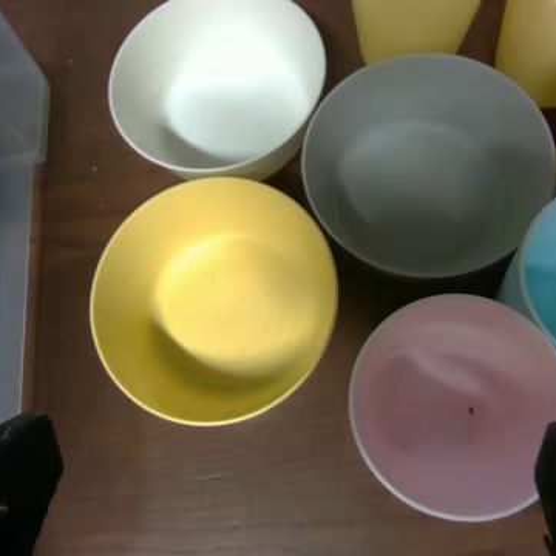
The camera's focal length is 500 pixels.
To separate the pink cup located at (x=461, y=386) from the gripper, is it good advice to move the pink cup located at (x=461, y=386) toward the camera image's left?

no

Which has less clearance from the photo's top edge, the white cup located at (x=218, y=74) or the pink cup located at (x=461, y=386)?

the white cup

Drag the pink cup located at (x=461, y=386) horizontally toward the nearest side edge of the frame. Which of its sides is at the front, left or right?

right

